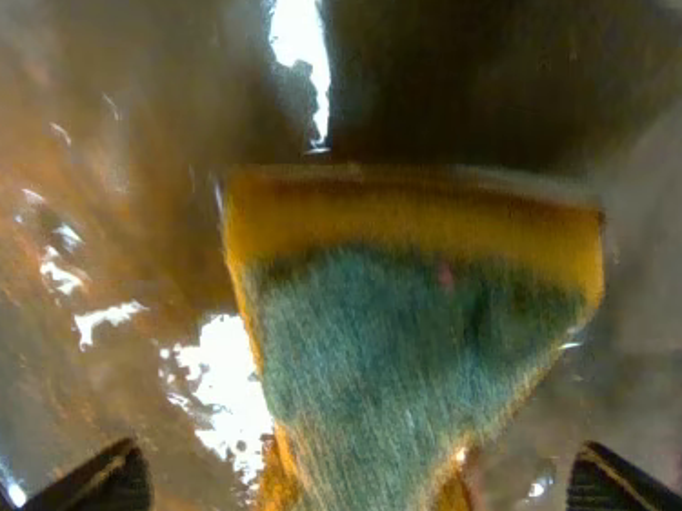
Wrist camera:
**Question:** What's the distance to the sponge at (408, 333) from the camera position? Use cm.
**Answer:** 7.9 centimeters

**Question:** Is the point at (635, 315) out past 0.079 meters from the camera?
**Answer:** Yep

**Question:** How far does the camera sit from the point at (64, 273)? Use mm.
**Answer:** 108 millimeters

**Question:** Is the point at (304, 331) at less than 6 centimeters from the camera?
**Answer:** Nope

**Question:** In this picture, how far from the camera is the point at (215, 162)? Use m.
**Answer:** 0.094 meters

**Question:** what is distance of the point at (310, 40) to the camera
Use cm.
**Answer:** 8.4 centimeters

